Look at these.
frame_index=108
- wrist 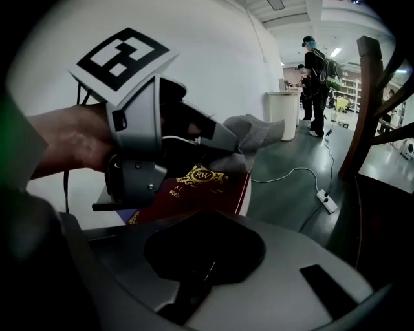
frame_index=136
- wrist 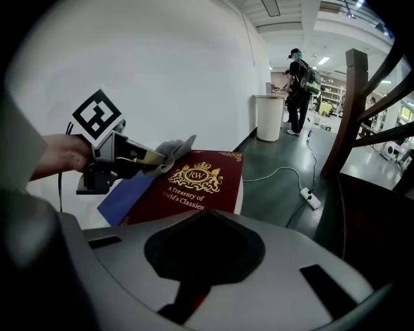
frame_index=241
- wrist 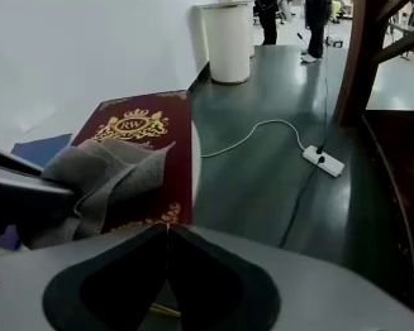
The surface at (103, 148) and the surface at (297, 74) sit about 212.6 cm from each other.
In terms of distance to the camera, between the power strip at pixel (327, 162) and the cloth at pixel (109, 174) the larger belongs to the power strip.
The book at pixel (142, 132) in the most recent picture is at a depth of 21.3 cm.
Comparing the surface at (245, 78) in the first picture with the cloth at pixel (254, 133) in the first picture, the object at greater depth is the surface at (245, 78) in the first picture.
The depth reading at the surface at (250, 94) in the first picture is 101.6 cm.
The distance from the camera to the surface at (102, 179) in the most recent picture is 13.7 cm.
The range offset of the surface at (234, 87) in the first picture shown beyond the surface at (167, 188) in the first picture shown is 64.1 cm.
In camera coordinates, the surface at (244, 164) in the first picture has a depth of 13.3 cm.
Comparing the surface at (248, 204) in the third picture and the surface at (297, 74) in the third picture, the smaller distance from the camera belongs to the surface at (248, 204) in the third picture.
